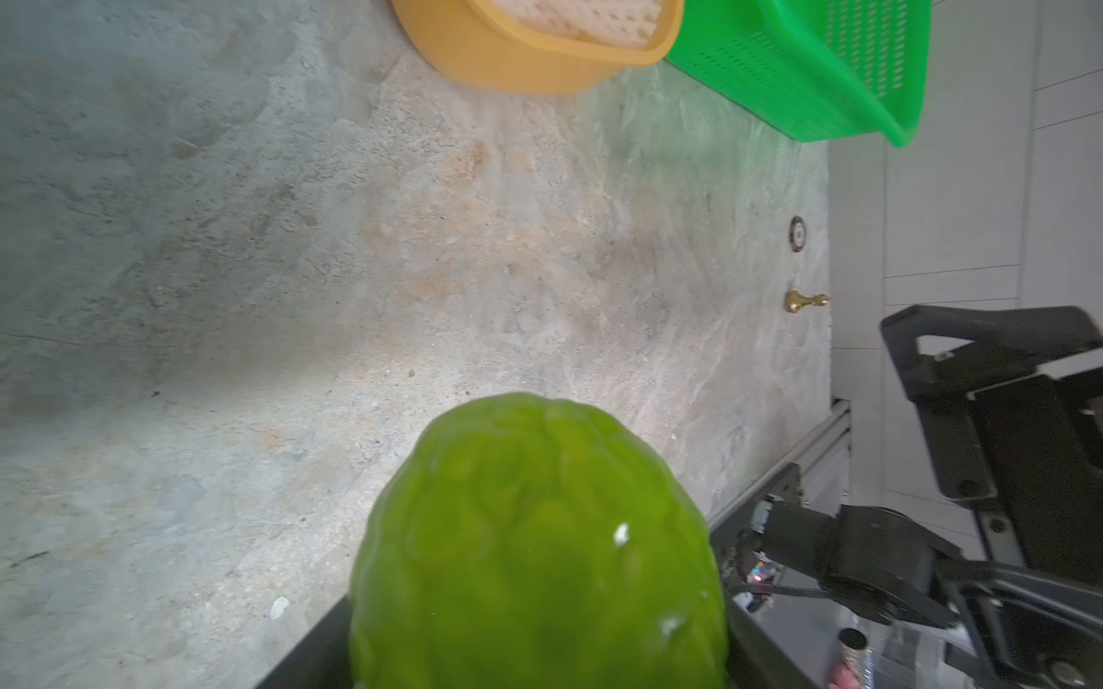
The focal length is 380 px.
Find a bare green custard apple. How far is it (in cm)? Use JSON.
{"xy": [530, 572], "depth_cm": 5.6}
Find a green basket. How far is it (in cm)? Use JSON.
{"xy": [821, 65], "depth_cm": 25.7}
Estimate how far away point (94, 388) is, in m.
0.137
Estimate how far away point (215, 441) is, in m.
0.158
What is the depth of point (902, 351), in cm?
19.5
